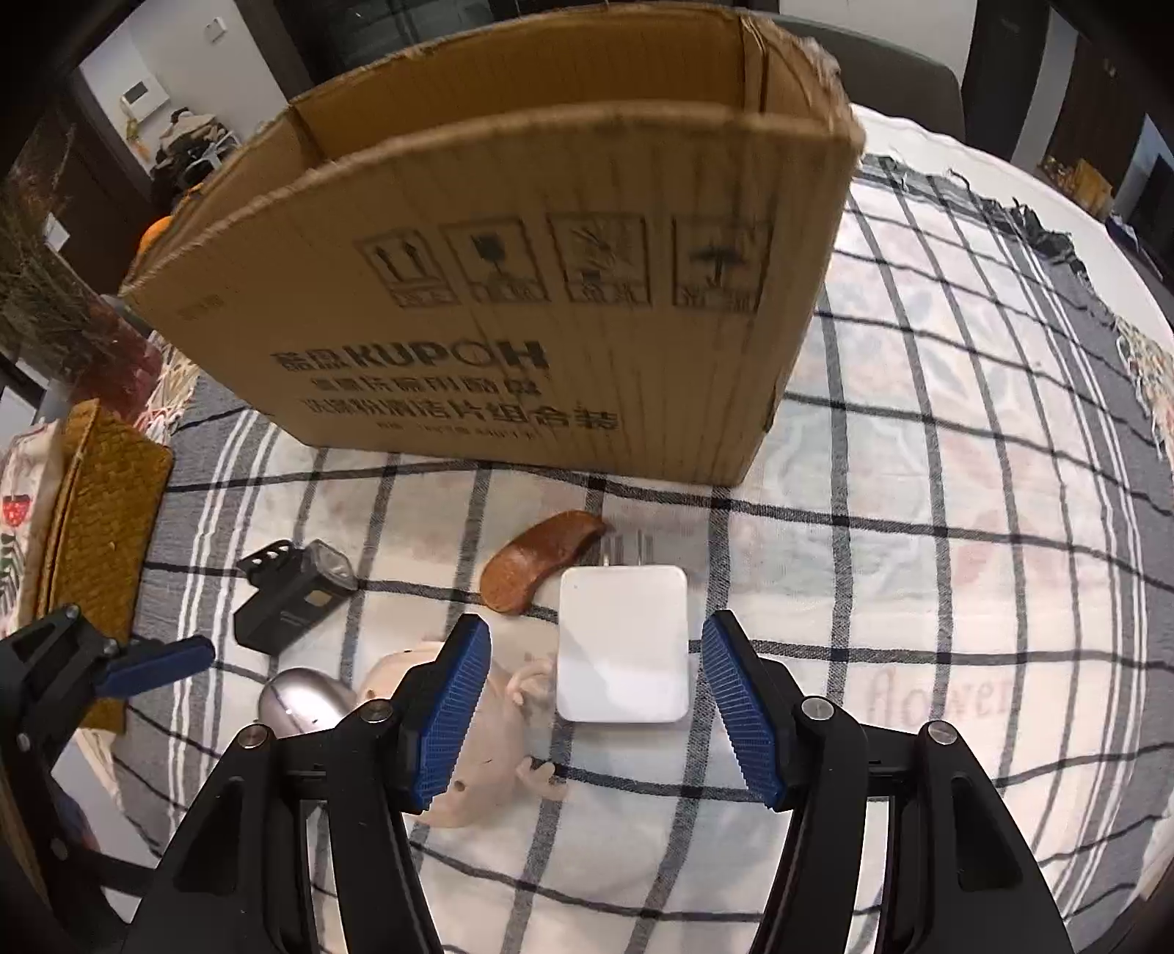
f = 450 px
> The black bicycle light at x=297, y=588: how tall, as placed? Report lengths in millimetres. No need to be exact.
27
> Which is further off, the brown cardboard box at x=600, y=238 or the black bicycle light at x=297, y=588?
black bicycle light
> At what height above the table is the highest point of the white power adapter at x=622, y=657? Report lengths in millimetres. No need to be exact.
23
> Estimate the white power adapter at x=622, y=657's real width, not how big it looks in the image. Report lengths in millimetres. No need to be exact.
43
